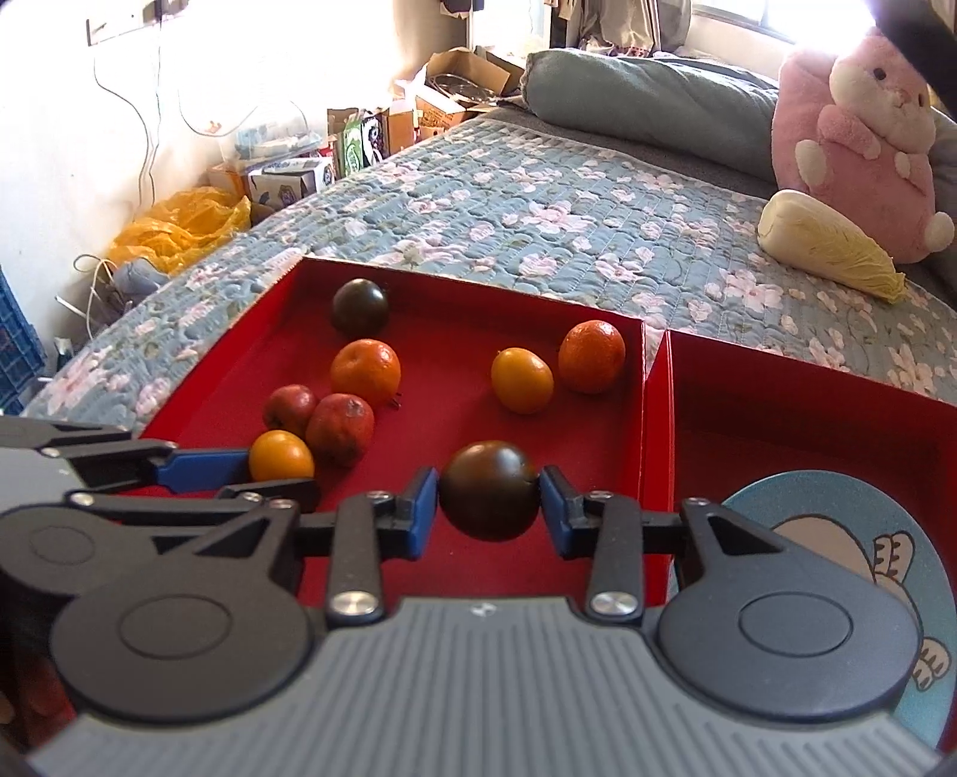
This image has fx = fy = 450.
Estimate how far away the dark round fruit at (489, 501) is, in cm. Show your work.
Physical size ≈ 3.0 cm
Opposite edges: (489, 440), (489, 541)
Size in pixels = 541 - 440 = 101 px
Distance from the camera = focal length · physical size / size in pixels = 450 · 3.0 / 101 = 13.4 cm
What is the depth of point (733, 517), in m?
0.077
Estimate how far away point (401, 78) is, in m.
1.652
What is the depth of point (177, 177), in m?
0.970
